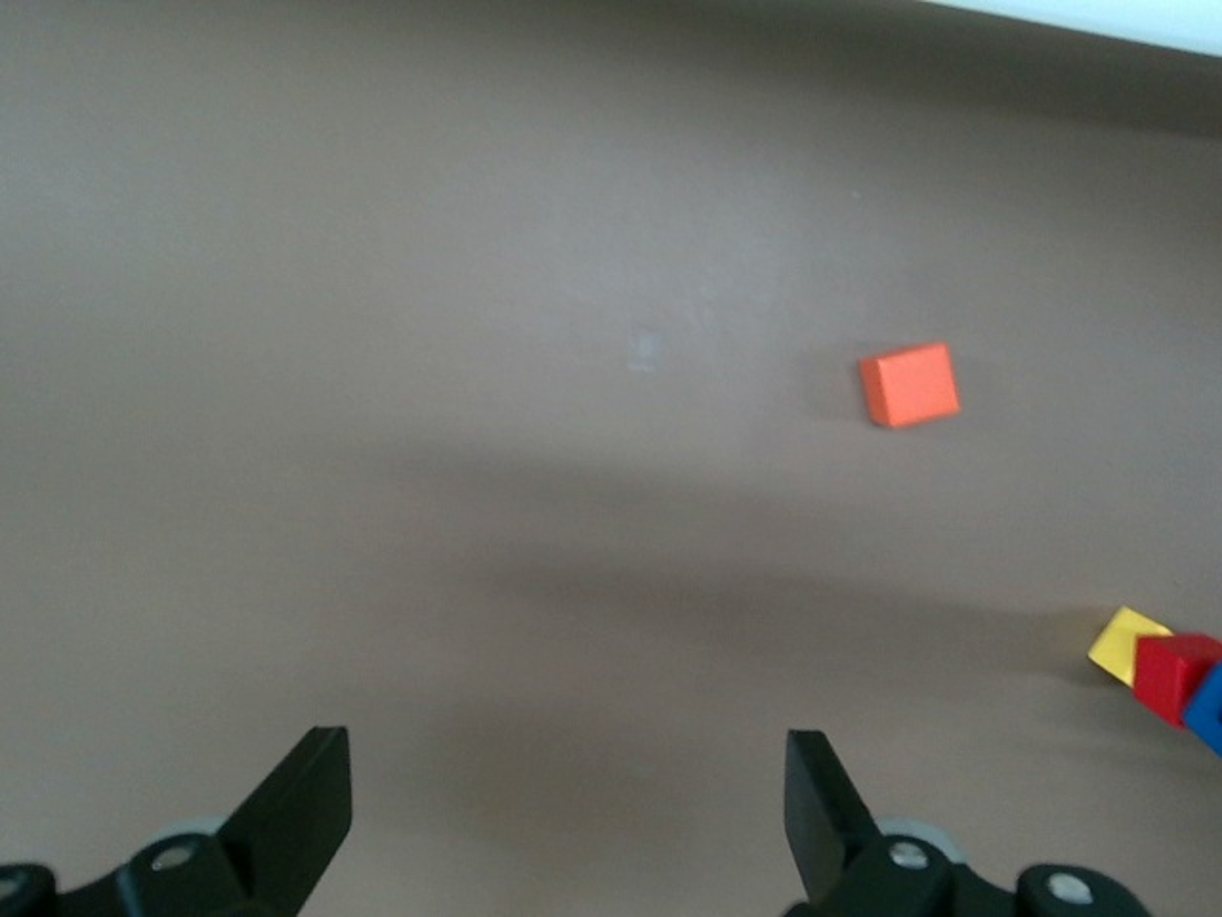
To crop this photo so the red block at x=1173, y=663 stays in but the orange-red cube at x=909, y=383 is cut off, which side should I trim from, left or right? Left
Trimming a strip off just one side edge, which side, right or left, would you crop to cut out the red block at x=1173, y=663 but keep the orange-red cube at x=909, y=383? Right
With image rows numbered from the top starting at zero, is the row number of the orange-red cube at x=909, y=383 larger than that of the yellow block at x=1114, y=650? No
